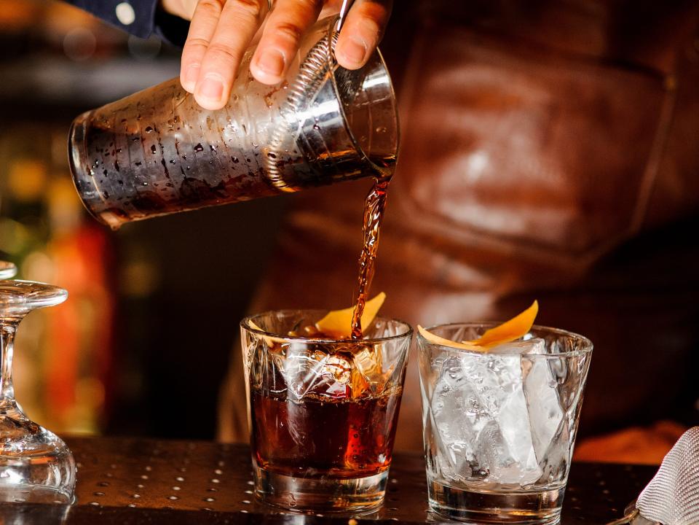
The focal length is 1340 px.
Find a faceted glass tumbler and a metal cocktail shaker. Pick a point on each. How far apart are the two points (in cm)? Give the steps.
Faceted glass tumbler: at (322, 411), depth ≈ 64.6 cm
Metal cocktail shaker: at (237, 138), depth ≈ 68.7 cm
Difference in the image plane ≈ 14.2 cm
Depth difference = 68.7 - 64.6 = 4.1 cm
Total distance = sqrt(difference in the image plane^2 + depth difference^2) = sqrt(14.2^2 + 4.1^2) = 14.8 cm
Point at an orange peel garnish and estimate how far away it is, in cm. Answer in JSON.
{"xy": [493, 333], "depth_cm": 67.1}
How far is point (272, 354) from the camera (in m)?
0.652
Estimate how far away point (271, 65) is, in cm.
66.9
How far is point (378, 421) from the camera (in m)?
0.657
